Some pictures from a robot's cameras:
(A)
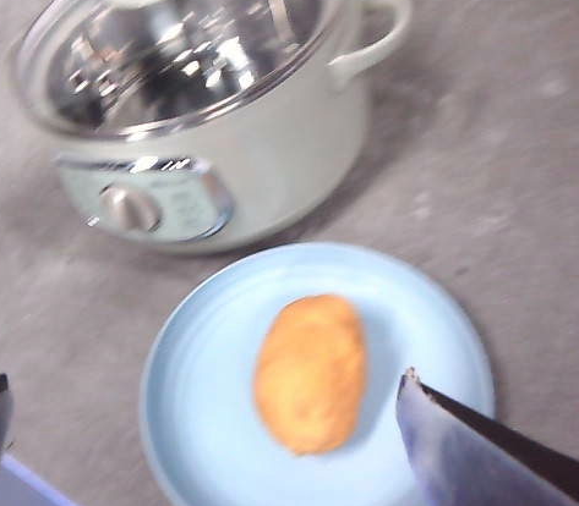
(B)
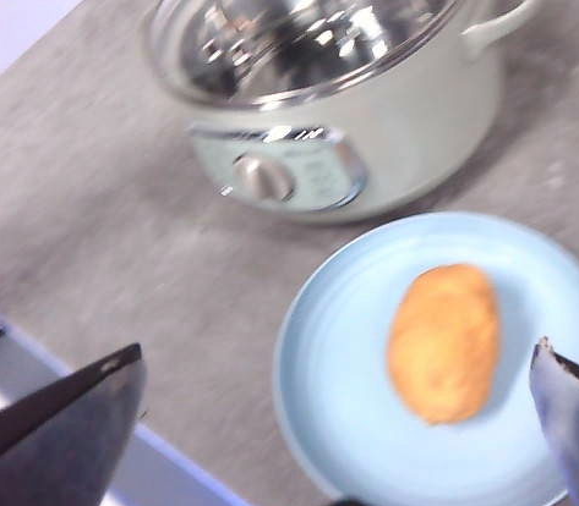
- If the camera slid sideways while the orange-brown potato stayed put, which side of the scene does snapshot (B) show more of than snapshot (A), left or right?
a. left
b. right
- a
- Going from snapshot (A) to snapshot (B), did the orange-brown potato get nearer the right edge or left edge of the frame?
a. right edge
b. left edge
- a
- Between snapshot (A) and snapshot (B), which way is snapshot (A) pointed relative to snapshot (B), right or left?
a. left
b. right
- b
